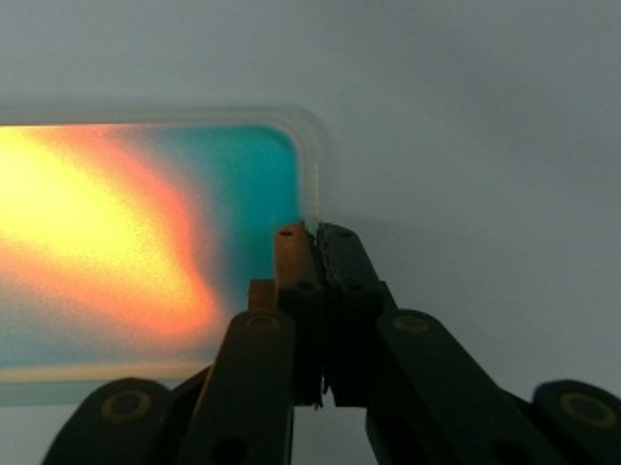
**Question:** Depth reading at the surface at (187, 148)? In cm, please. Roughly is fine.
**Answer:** 10

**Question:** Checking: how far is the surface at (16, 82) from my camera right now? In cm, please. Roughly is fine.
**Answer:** 9

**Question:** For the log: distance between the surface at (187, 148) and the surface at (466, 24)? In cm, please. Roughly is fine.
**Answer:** 7

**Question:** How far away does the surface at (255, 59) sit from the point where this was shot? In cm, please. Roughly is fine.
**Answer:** 10

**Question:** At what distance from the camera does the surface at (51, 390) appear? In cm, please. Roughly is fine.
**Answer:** 11

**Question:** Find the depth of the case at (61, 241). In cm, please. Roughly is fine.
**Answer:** 9

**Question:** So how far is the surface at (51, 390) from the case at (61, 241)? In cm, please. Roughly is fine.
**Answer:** 5

